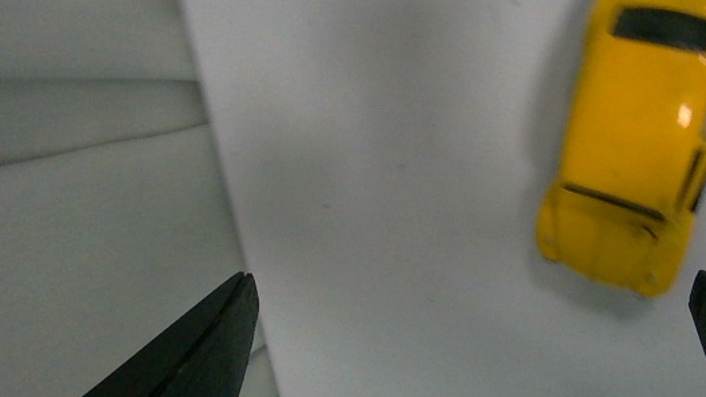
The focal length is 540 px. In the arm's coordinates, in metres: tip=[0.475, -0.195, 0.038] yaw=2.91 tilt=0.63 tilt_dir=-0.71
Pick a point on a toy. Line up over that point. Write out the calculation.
Toy: at (674, 20)
Where the gripper would land: (572, 189)
Offset right in the image ~ 0.021 m
Offset up in the image ~ 0.049 m
Image right, in the arm's axes = (cos(yaw), sin(yaw)) = (cos(2.91), sin(2.91)) = (-0.973, 0.230)
Image up, in the arm's axes = (-sin(yaw), cos(yaw)) = (-0.230, -0.973)
Move = offset right * image right + offset up * image up = 0.021 * (-0.973, 0.230) + 0.049 * (-0.230, -0.973) = (-0.032, -0.043) m
Target = tip + move = (0.475, -0.195) + (-0.032, -0.043) = (0.443, -0.238) m
Distance to move = sqrt((-0.032)**2 + (-0.043)**2) = 0.054 m
Already lined up (within 0.02 m)? 0.054 >= 0.02, so no
